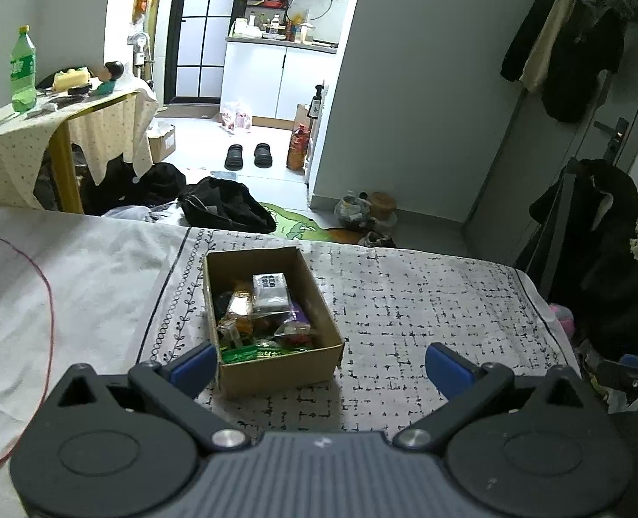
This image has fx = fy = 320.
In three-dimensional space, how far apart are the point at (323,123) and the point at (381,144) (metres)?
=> 0.306m
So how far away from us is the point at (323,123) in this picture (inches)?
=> 58.2in
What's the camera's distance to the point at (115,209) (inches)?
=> 47.3in
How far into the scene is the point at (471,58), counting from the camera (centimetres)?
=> 112.7cm
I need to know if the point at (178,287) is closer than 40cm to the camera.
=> no
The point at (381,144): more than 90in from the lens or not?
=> no
